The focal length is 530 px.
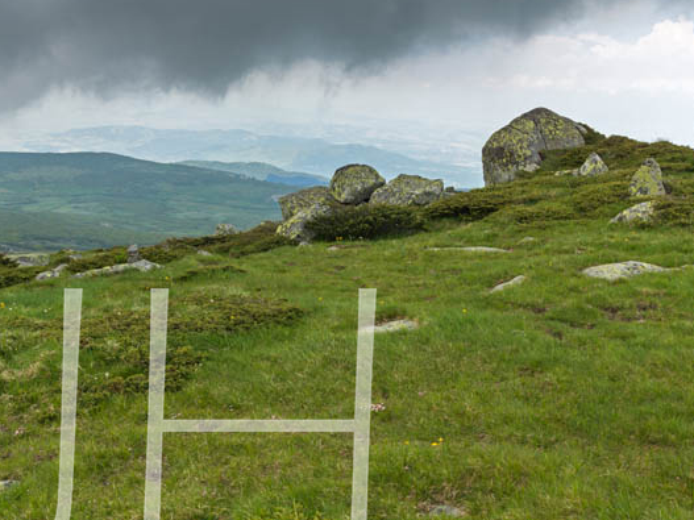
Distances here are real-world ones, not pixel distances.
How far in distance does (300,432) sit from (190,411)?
113 inches

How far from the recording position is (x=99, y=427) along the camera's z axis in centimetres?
1121

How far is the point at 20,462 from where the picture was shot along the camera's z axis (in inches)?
390

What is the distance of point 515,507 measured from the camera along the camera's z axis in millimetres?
6840

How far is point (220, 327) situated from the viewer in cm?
1592

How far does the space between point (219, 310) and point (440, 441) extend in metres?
10.1

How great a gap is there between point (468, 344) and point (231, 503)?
7623mm

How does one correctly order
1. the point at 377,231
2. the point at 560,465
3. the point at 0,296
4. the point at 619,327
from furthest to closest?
the point at 377,231 > the point at 0,296 > the point at 619,327 > the point at 560,465

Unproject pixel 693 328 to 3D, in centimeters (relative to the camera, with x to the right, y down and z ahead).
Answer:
(903, 179, 1318)

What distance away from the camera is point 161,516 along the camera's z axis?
764 cm

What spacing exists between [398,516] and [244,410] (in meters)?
5.50

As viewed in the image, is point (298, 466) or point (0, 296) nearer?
point (298, 466)

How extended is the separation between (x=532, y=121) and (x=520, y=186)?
2068 centimetres

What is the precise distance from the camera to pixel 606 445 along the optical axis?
29.2ft

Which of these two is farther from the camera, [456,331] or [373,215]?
[373,215]

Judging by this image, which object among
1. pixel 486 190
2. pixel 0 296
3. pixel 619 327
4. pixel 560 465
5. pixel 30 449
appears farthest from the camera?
pixel 486 190

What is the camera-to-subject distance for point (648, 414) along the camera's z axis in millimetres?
9581

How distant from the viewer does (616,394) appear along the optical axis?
409 inches

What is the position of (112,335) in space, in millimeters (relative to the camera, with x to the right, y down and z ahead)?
(-6547, 2132, 15349)

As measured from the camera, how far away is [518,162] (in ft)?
176

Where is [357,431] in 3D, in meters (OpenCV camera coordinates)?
(0.17, 2.45, 7.51)

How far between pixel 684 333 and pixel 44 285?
91.7ft

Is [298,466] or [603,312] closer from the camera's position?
[298,466]
